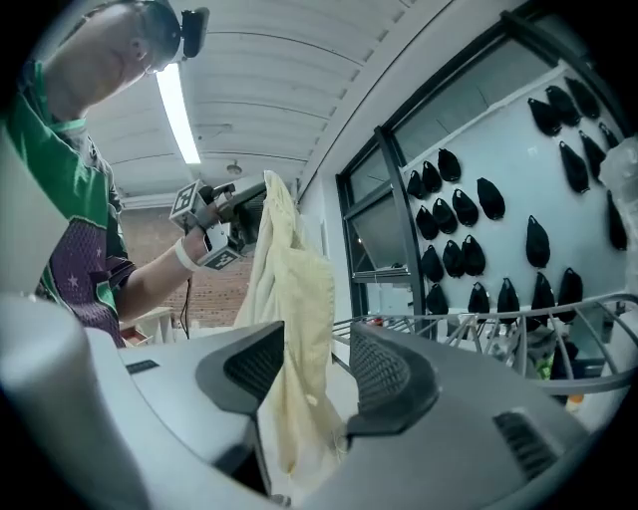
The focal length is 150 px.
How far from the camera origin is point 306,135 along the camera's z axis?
168.3cm

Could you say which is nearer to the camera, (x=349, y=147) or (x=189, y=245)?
(x=189, y=245)

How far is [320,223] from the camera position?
198.4cm

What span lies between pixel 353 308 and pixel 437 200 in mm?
1494

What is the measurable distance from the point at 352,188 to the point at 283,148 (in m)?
1.148

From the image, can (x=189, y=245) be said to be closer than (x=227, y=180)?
Yes

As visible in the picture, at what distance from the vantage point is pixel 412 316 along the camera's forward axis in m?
0.704

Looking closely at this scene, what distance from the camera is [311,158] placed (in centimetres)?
207.8

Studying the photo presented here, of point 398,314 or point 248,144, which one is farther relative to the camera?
point 248,144

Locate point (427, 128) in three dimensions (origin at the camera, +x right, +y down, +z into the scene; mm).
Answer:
(989, -1096, 941)

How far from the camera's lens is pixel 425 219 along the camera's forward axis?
1.005 metres

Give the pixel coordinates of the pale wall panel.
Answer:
(498, 220)

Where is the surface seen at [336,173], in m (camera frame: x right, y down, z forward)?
(0.300, -1.169, 2.116)

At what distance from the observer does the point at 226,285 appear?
2.335m

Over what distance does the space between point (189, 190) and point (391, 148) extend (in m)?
1.661

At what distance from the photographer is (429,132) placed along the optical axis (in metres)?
0.934

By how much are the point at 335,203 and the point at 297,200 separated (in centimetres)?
102.8

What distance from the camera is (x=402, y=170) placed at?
1184 millimetres
